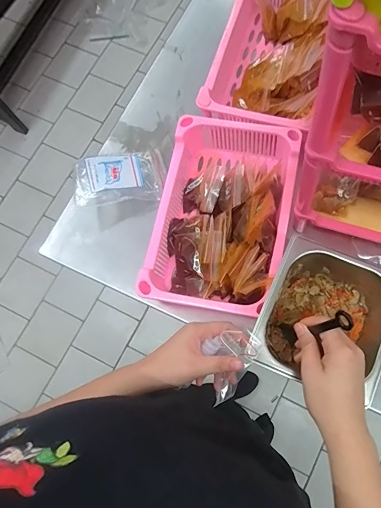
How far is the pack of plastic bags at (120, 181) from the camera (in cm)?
59.5
